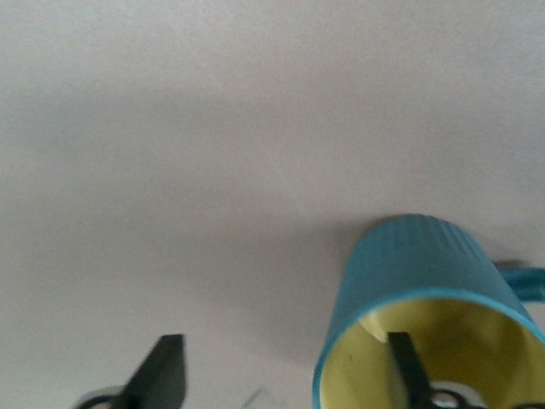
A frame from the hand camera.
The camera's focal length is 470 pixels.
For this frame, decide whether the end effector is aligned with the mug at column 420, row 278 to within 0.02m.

nope

